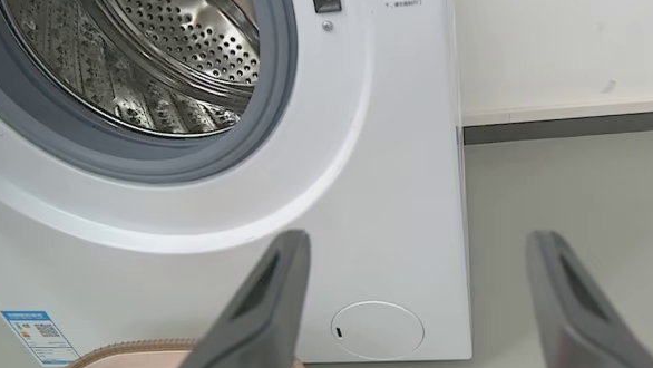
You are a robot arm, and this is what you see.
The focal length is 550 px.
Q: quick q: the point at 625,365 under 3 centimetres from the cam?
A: No.
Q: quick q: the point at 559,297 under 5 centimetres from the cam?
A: No.
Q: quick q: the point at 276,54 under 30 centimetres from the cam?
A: No.
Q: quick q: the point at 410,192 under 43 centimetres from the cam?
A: No.
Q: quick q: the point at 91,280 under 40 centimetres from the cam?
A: No.
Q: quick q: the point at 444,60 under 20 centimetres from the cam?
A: No.
